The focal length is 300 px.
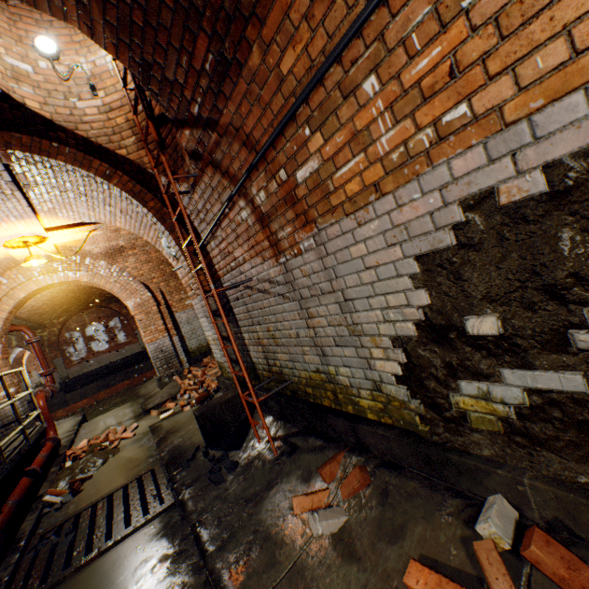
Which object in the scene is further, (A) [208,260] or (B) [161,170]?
(A) [208,260]

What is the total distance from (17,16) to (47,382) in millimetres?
8604

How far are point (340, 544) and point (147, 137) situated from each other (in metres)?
4.15

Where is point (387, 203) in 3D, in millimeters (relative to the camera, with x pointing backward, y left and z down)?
(-1673, -522, -509)

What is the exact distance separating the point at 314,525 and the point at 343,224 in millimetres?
2087

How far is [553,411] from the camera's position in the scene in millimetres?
1353

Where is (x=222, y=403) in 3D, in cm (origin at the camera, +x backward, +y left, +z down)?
(-431, 104, 157)

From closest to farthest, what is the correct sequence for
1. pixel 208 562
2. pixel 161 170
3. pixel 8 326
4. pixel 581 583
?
pixel 581 583 < pixel 208 562 < pixel 161 170 < pixel 8 326

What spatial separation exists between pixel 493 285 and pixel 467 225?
301 millimetres

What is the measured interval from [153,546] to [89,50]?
5.64 meters

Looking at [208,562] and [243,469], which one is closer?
[208,562]

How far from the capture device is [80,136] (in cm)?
357

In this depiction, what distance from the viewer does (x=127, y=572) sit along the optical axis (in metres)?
2.77

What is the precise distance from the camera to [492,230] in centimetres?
130

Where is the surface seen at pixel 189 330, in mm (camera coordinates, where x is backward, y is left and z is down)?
(-10114, 3575, 1224)

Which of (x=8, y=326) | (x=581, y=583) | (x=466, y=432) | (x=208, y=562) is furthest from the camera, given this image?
(x=8, y=326)

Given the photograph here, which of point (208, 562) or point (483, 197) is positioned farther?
point (208, 562)

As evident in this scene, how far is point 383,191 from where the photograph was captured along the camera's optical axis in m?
1.67

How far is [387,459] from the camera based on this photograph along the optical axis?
2.28 metres

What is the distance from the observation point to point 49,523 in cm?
417

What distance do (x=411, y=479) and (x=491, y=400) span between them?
88 centimetres

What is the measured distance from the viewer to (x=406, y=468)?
2133 millimetres

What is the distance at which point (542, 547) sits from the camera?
1289mm
